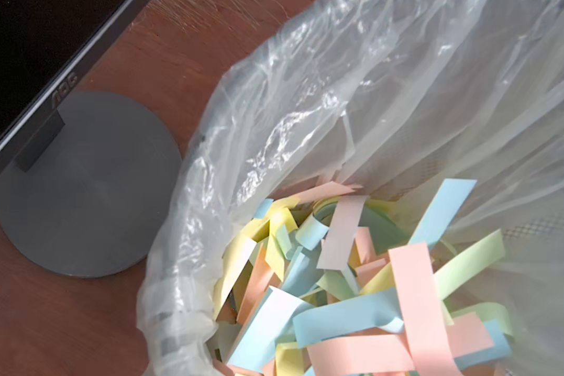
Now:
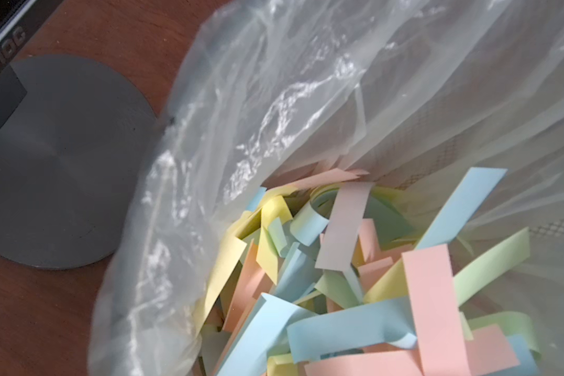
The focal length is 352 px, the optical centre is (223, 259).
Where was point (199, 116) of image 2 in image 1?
[221, 135]
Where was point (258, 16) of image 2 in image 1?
[261, 68]
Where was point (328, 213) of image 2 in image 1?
[328, 222]
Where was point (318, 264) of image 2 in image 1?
[319, 264]
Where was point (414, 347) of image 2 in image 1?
[402, 331]
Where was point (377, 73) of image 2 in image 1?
[360, 103]
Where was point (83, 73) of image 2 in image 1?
[113, 106]
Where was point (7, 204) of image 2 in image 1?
[45, 220]
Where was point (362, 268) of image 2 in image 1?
[359, 269]
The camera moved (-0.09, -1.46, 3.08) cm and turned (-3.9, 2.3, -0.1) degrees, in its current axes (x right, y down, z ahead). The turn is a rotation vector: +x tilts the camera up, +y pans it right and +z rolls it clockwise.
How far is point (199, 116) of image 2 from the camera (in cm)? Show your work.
In image 1: (221, 135)
Lens distortion: small, but non-square pixels can throw off triangulation
Estimated depth ≈ 7.8 cm
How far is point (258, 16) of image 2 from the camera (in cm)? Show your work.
In image 1: (261, 68)
Lens distortion: small, but non-square pixels can throw off triangulation
Estimated depth ≈ 8.1 cm
